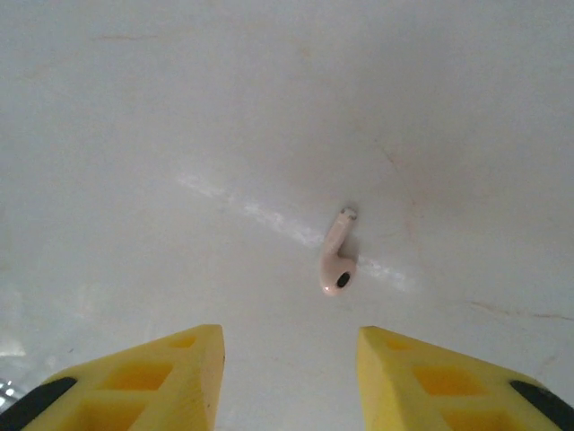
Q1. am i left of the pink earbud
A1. Yes.

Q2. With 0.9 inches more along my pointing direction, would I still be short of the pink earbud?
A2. Yes.

